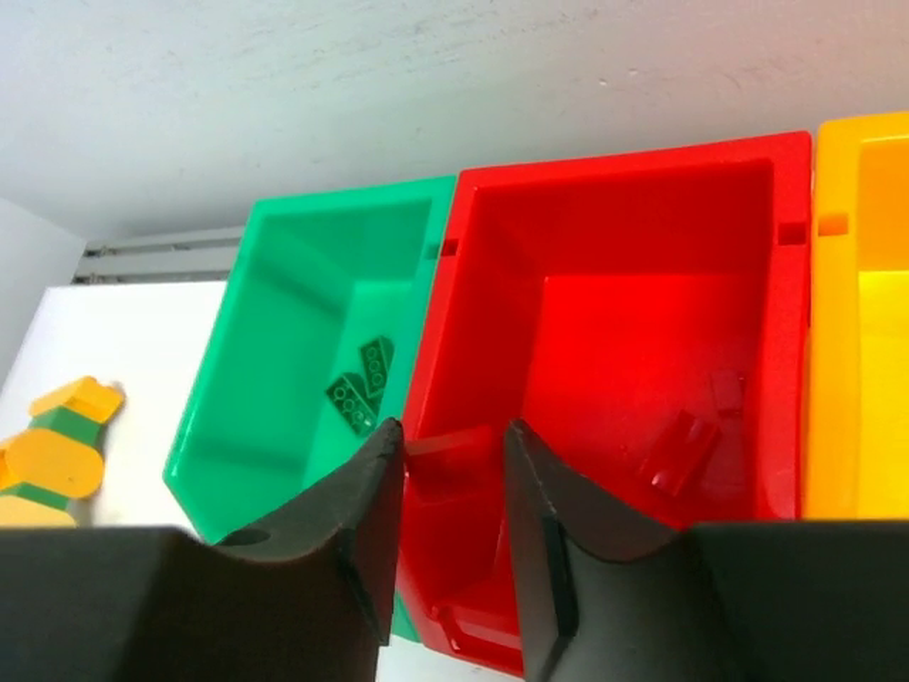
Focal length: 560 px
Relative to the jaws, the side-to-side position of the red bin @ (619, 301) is 74 mm right.
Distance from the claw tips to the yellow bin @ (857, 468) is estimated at 95 mm.
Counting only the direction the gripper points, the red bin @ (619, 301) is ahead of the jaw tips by 100 mm.
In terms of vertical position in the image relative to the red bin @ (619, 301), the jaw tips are further down.
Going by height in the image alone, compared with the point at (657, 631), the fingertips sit higher.
